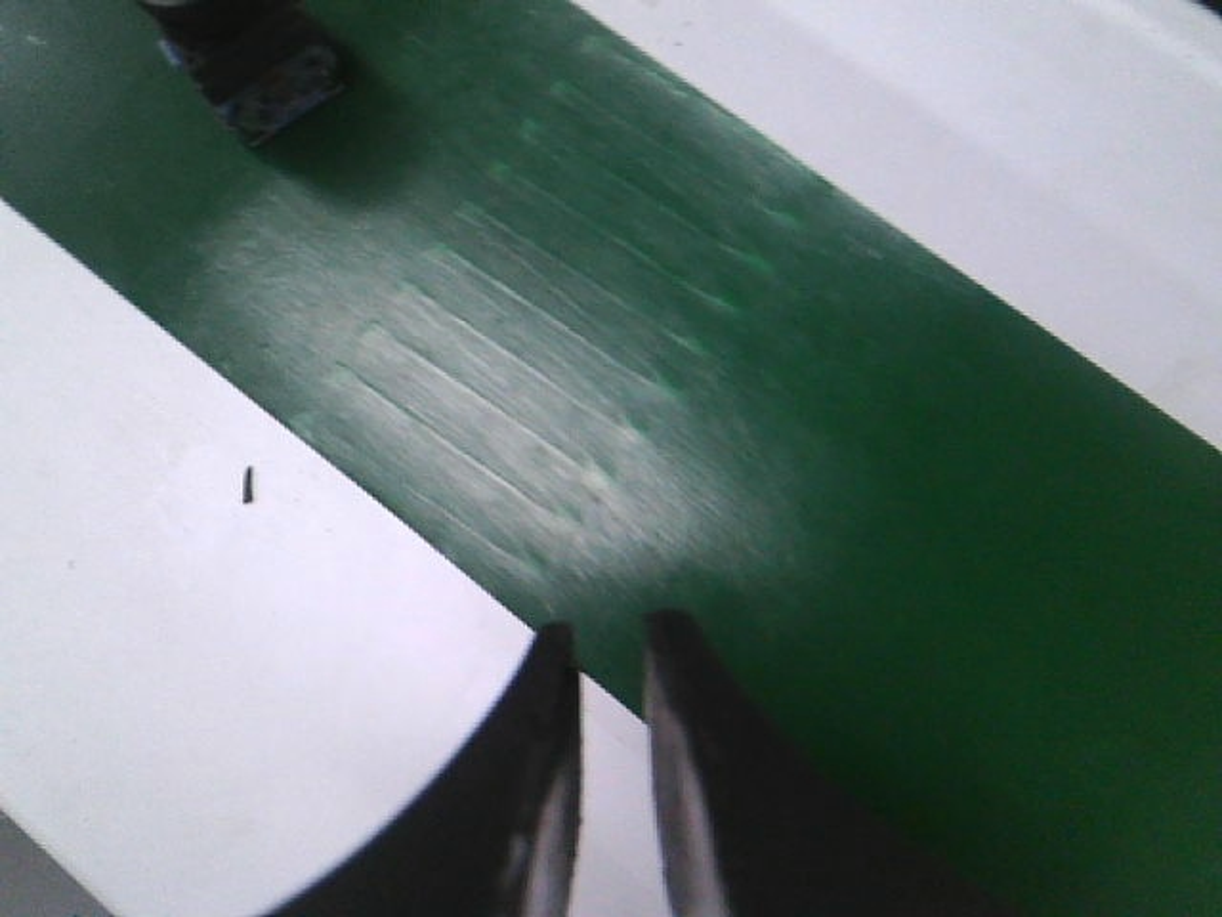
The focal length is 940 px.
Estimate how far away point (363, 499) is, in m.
0.323
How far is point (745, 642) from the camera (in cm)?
24.2
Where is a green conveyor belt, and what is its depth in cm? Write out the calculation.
Position in the image: (604, 342)
Edges: (510, 604), (809, 171)
Apparent size = sqrt((809 - 510)^2 + (604 - 171)^2) = 526 px
Physical size ≈ 14.2 cm
Distance from the camera = focal length * physical size / apparent size = 940 * 14.2 / 526 = 25.4 cm
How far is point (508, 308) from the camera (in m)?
0.258
